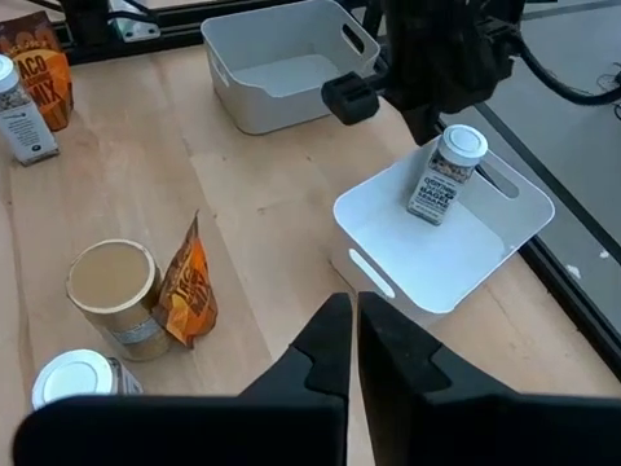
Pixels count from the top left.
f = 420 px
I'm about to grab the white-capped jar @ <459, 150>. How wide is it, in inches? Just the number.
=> 1.6
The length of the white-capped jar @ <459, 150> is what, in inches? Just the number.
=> 4.4
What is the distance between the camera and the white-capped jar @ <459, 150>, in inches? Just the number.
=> 15.4
